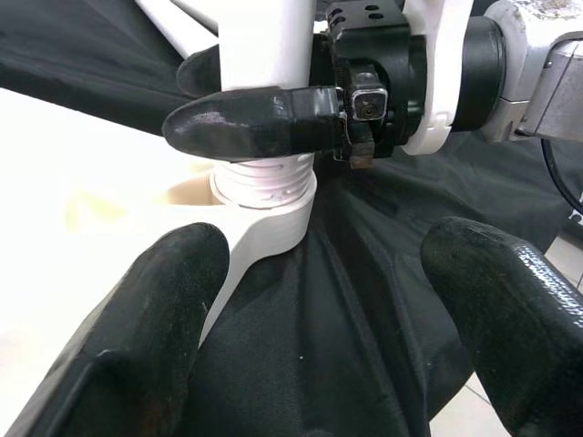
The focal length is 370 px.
| the spot at x=277, y=304 ↔ the socket @ x=265, y=205 distance (inches) | 1.8 |
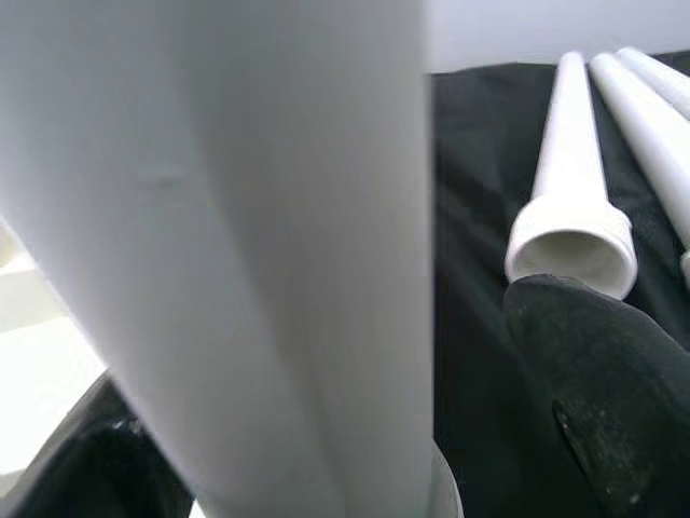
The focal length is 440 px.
| the leg @ x=270, y=217 ↔ the spot at x=679, y=322 distance (inches) | 8.1 |
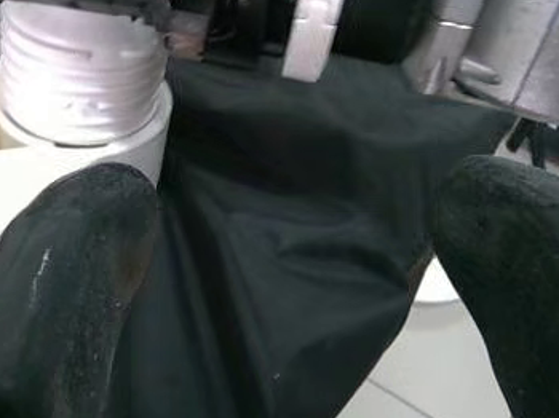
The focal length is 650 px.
| the spot at x=75, y=193 ↔ the corner socket @ x=141, y=149 distance (inches) | 4.0 |
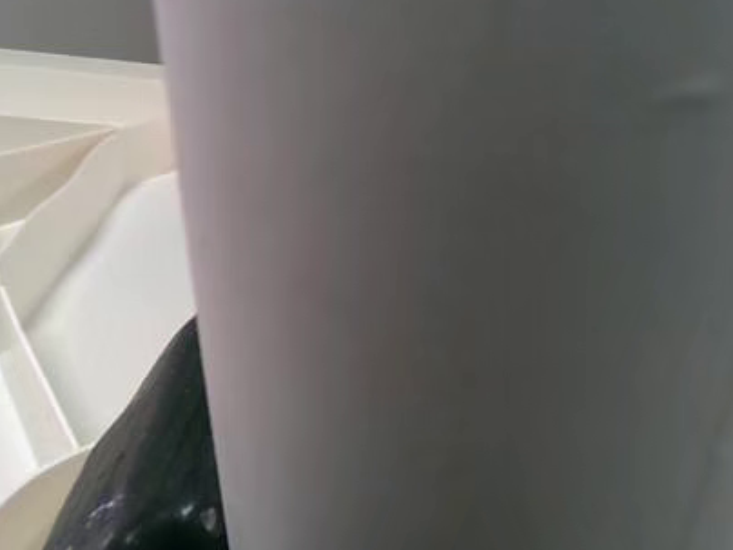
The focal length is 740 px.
| the spot at x=332, y=207 ↔ the spot at x=574, y=157 distance (inches) | 0.6 |
